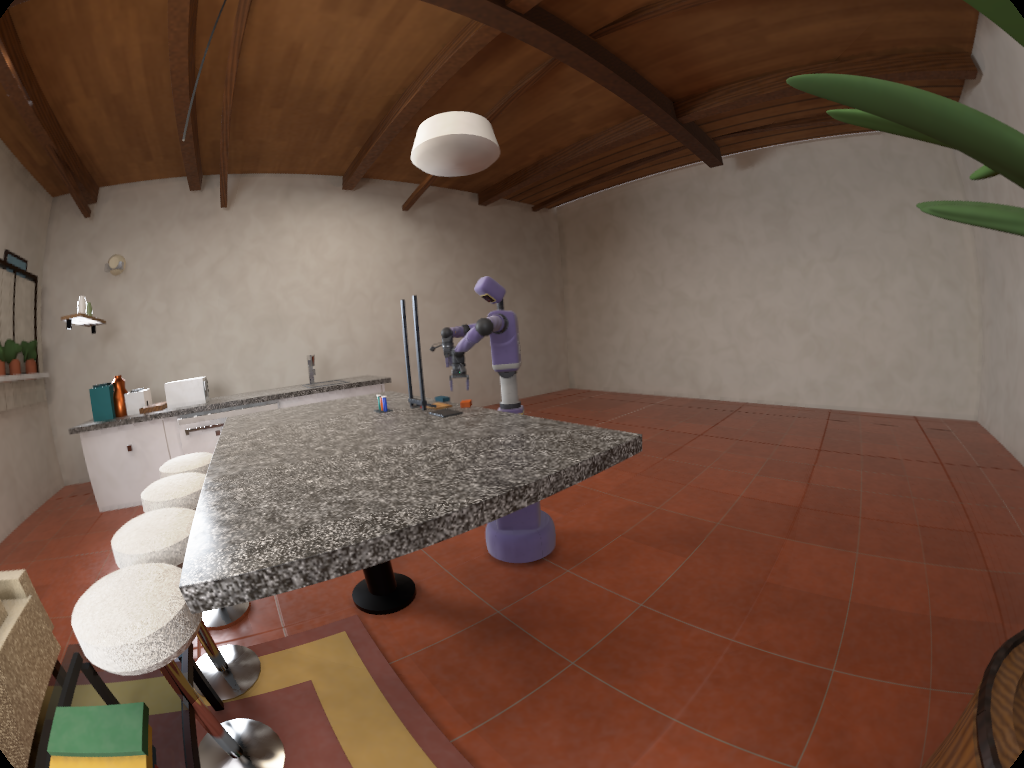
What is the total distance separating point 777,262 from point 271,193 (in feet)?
26.30

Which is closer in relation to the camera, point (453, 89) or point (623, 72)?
point (623, 72)

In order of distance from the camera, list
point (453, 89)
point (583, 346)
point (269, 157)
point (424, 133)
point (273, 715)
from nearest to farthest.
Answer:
point (273, 715) → point (424, 133) → point (453, 89) → point (269, 157) → point (583, 346)

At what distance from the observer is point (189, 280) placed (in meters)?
3.85

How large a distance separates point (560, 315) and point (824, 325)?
18.326 ft

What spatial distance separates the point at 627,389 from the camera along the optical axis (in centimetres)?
759.3

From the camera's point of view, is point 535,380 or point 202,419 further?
point 535,380

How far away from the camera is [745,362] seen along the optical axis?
5.57m

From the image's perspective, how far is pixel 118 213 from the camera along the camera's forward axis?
289.6 centimetres

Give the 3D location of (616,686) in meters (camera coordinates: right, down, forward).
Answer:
(0.399, 1.156, 1.088)

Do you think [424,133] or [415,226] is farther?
[415,226]

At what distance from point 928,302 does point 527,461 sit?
635.5 cm

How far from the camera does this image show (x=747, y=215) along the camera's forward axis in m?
5.06

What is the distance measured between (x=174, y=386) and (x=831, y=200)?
902.7cm

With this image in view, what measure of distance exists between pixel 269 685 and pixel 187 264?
214.07 inches

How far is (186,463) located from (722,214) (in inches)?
296.34

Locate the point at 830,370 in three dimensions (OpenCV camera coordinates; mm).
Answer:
(4921, -209, 4411)

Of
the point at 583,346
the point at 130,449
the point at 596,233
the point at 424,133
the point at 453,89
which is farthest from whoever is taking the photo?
the point at 583,346

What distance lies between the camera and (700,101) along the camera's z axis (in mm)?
3259

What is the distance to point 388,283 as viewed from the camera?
19.413 feet

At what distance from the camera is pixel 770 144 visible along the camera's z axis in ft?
13.70

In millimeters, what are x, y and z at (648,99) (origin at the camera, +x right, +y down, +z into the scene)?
(1500, -3127, 3160)

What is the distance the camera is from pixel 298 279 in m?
4.95
